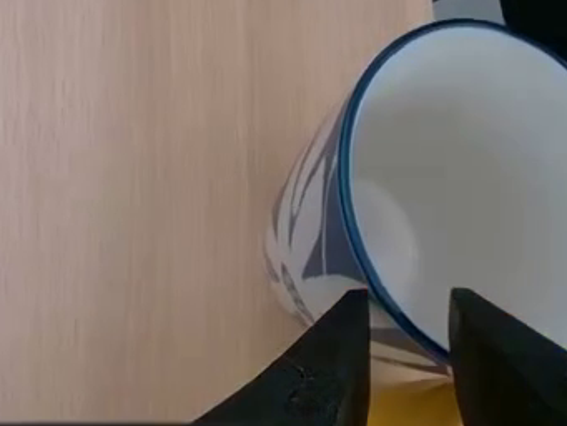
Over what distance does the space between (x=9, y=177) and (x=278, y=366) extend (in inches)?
6.09

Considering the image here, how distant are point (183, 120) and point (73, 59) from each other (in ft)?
0.14

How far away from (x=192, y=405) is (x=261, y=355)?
0.096 feet

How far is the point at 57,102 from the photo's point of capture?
0.20 m

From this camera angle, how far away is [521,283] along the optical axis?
14.2cm

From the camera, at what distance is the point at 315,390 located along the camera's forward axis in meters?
0.07

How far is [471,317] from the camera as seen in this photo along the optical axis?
8.7 centimetres

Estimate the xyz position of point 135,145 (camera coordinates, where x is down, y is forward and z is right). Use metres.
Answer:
(-0.025, 0.208, -0.053)

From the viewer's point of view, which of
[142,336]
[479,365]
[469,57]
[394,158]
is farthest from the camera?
[142,336]

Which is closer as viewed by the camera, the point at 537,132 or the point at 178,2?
the point at 537,132

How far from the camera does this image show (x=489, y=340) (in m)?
0.08

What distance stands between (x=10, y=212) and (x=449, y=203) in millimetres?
144

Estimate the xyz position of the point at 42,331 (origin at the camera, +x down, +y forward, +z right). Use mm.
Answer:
(39, 187, -77)

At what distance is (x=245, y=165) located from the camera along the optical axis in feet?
0.71

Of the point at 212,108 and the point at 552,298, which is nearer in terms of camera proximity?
the point at 552,298

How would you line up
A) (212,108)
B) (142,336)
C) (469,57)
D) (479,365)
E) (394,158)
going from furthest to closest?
(212,108) > (142,336) > (394,158) > (469,57) > (479,365)

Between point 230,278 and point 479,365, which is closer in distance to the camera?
point 479,365

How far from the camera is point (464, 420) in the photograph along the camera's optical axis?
9.0 cm

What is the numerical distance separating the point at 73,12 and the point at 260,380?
0.19 m

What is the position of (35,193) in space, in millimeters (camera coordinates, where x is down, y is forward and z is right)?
(-6, 195, -82)

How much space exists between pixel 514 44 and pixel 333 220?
6.7 cm

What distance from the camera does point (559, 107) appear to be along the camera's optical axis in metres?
0.13

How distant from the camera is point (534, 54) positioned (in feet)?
0.43
